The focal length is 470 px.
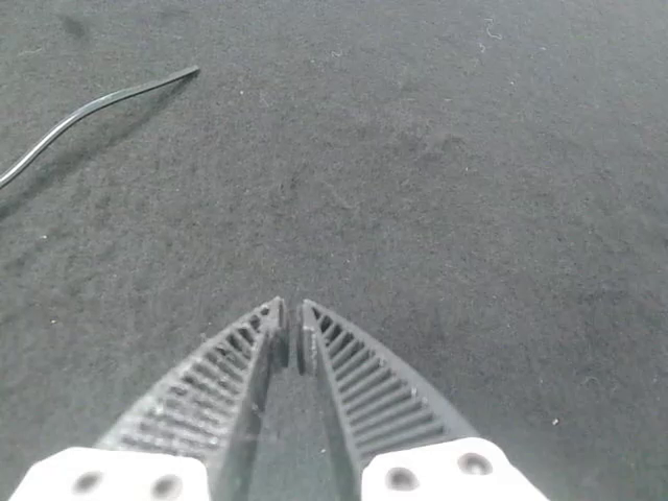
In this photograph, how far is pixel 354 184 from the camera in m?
0.221

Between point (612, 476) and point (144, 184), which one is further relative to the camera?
point (144, 184)

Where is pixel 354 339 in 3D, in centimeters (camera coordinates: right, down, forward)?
(0.6, 2.4, 11.8)

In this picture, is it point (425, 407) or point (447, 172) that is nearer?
point (425, 407)

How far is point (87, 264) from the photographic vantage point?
0.196 m

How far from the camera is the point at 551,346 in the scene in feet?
0.621

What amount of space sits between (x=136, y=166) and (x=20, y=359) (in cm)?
9.4

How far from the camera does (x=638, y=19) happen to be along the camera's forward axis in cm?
29.5

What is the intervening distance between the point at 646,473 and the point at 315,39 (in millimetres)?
253

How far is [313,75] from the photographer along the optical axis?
0.254 meters

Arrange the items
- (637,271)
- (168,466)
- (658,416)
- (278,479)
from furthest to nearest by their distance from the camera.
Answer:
(637,271)
(658,416)
(278,479)
(168,466)

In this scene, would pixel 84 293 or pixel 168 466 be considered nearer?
pixel 168 466

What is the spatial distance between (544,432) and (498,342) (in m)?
0.035

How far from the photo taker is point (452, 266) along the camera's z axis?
203mm

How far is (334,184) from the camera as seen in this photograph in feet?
0.723

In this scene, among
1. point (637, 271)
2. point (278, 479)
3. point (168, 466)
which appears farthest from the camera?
point (637, 271)

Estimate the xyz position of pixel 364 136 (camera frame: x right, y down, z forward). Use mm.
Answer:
(18, -54, 235)

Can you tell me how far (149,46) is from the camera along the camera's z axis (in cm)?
26.1

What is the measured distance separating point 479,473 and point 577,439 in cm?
12.0

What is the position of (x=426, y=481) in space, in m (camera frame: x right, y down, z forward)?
(0.016, 0.038, 0.076)

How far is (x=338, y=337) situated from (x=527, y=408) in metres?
0.098

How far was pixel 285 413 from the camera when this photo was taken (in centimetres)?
16.9

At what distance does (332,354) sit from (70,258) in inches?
5.41
